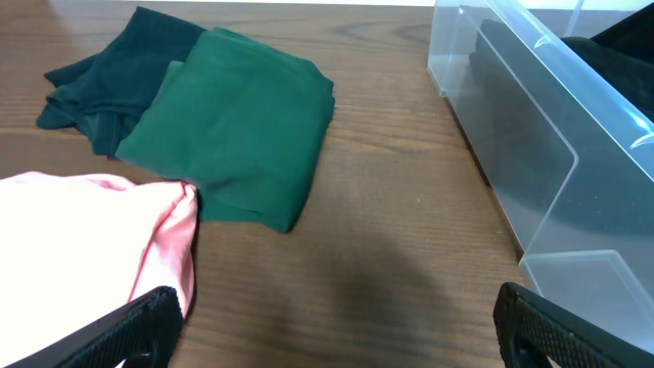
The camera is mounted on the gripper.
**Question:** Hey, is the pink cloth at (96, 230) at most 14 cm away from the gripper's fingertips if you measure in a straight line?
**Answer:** No.

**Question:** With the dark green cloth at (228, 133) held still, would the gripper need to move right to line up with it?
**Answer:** No.

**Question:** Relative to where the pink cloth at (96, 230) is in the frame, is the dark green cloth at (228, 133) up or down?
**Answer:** Up.

